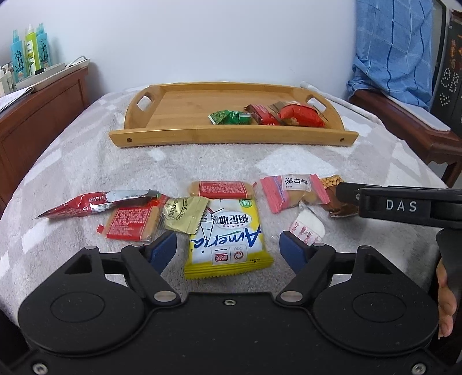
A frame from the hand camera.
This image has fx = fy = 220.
The yellow snack packet is roughly 64 millimetres across.
The z-distance from the camera to the bamboo tray is 289 millimetres.
The estimated distance from the yellow snack packet seen at (227, 234) to the bamboo tray seen at (234, 136) is 153 millimetres.
Along the camera's viewing axis, the yellow snack packet is 181 millimetres out.
